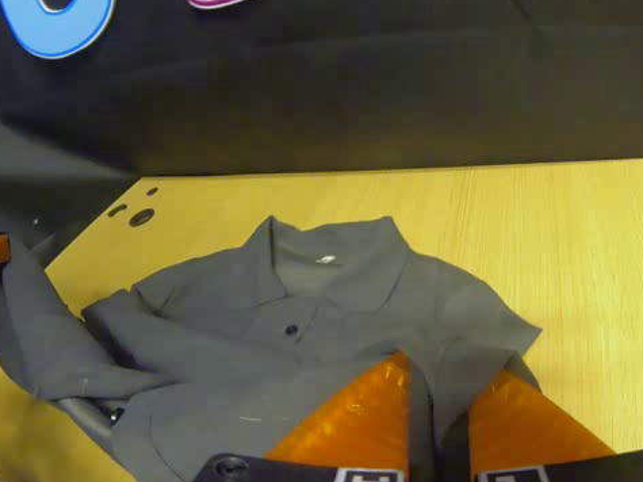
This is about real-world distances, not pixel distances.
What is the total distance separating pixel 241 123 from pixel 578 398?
0.552m

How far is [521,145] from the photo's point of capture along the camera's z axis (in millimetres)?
490

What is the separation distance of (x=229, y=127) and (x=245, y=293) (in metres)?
0.271

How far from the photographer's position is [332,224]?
555 mm

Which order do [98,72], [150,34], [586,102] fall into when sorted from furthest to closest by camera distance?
[98,72]
[150,34]
[586,102]

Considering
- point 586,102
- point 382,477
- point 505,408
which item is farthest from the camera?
point 586,102

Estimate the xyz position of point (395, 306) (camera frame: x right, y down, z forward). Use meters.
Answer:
(0.071, 0.075, 0.427)

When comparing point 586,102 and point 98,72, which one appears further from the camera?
point 98,72

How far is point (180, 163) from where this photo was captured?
0.717 metres

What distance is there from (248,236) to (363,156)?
0.205 m

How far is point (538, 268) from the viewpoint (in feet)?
1.351

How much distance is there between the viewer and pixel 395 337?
1.265 ft

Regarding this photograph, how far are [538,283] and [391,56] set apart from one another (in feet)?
1.039

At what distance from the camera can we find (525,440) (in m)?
0.089

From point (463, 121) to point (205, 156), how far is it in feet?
1.355

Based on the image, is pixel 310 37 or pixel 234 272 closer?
pixel 310 37

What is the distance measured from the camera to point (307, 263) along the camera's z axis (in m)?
0.523

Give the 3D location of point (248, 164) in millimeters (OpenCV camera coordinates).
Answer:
(-118, -131, 673)

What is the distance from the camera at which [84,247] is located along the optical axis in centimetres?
75.0

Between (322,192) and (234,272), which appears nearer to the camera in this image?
(234,272)

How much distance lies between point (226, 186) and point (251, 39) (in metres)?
0.344

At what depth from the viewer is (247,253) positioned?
564 mm

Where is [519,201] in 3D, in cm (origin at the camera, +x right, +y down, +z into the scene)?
(24.4, -5.2, 50.1)
